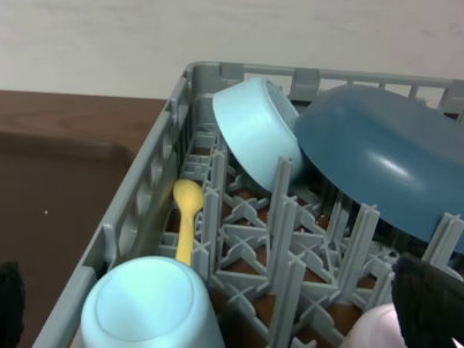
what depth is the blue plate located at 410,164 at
26.4 cm
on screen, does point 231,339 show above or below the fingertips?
below
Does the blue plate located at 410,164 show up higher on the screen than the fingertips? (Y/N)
Y
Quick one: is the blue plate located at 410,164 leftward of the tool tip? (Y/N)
N
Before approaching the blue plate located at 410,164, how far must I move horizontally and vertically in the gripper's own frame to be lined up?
right: 14.7 cm, down: 4.4 cm
